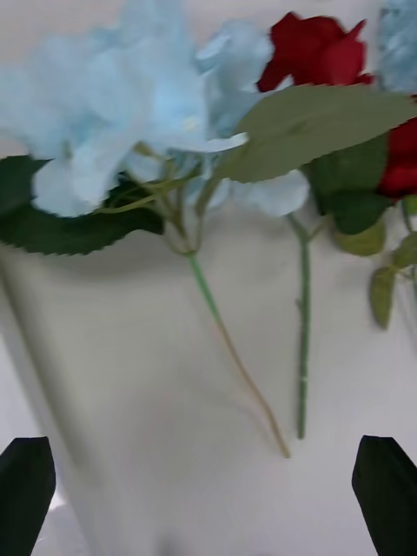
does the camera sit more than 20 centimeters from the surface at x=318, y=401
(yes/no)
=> Yes.
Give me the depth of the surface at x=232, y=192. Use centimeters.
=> 25.1 centimeters.
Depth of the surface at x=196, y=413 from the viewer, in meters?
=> 0.252 meters.
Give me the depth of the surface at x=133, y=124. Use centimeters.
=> 14.5 centimeters.
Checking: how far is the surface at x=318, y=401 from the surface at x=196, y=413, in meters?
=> 0.113 meters.
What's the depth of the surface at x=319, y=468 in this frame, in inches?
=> 11.8 inches.
